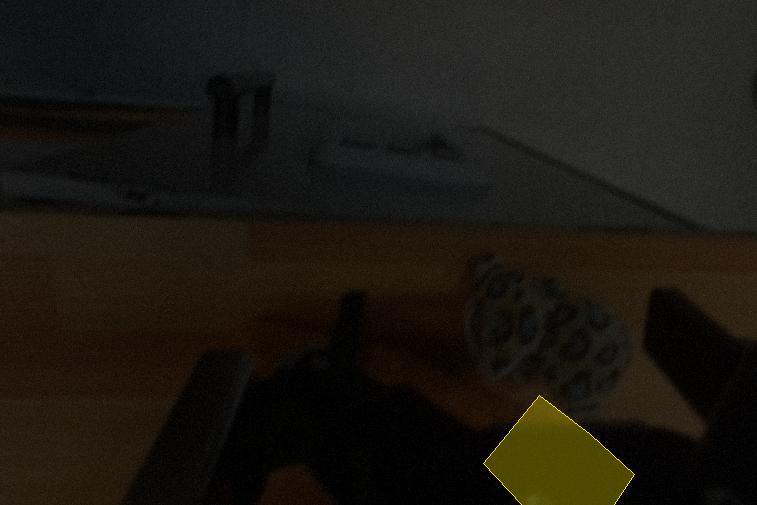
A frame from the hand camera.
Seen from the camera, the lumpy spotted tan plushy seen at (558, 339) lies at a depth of 18.7 cm.
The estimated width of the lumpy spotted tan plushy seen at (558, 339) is 4.3 cm.
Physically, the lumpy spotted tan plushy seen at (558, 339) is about 6.3 cm in length.
